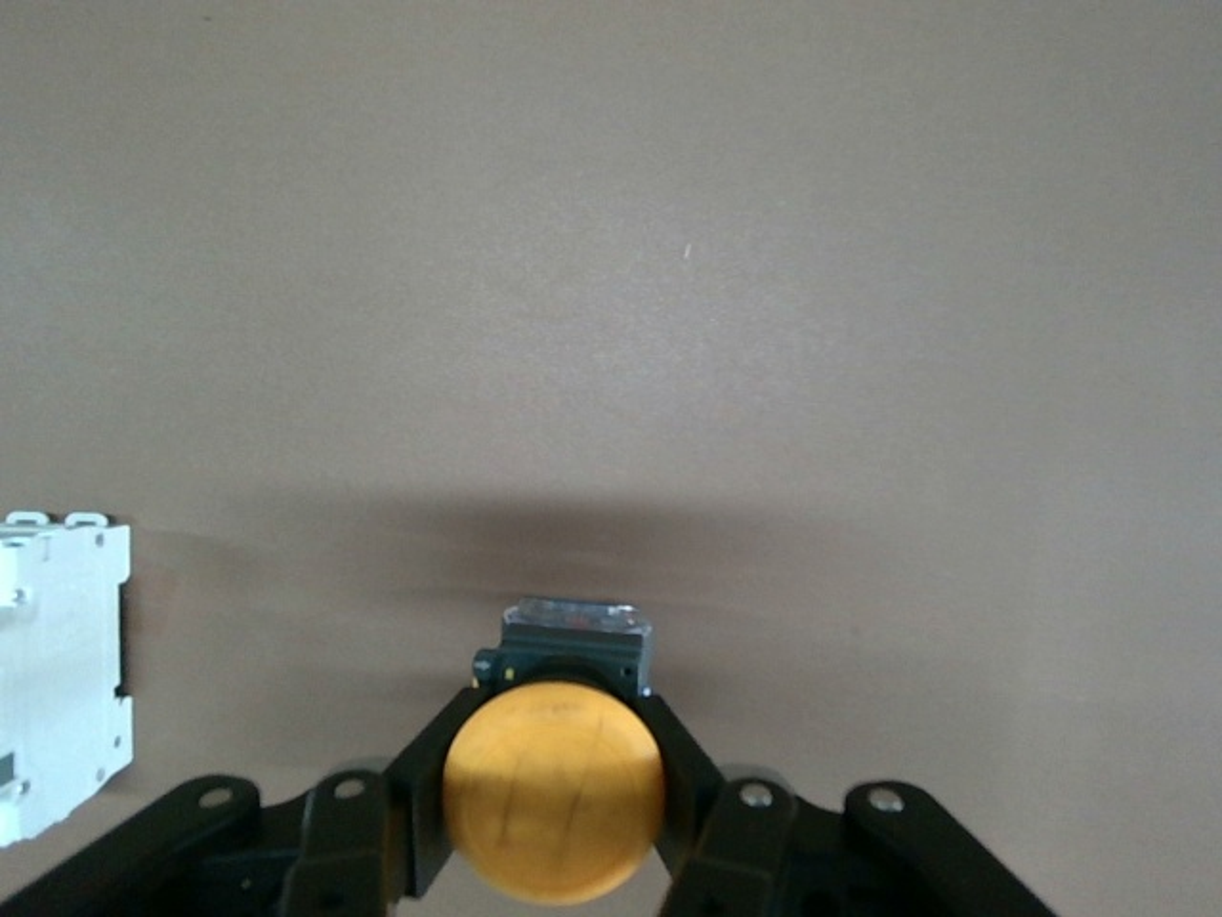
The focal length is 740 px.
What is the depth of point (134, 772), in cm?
22.3
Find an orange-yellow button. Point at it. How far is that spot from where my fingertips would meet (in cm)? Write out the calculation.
Where the fingertips would meet: at (567, 730), depth ≈ 16.4 cm
Orange-yellow button: at (554, 768), depth ≈ 12.1 cm
Forward = object depth − fingertip depth = 12.1 − 16.4 = -4.3 cm
Right of the fingertips ≈ 0.1 cm
Down from the fingertips ≈ -0.9 cm
Straight-line distance = √(forward² + right² + down²) = √((-4.3)² + 0.1² + (-0.9)²) = 4.4 cm
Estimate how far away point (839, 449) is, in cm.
22.0
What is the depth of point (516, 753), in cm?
12.1
